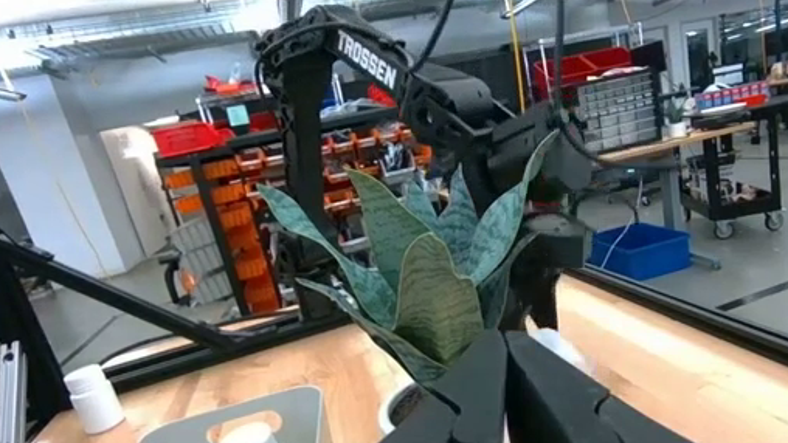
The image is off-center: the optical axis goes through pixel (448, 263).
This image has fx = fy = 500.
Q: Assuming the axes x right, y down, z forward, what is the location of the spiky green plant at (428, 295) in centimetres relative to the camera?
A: (-1.1, 1.6, 25.9)
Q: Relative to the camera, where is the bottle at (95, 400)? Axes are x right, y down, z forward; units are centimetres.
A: (-40.4, 15.5, 56.3)
